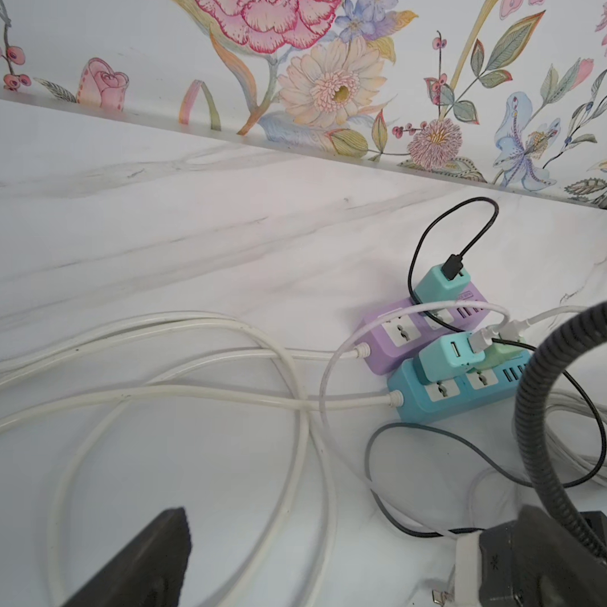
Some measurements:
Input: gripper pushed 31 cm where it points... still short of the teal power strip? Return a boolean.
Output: false
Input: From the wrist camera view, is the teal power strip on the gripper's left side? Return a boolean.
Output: false
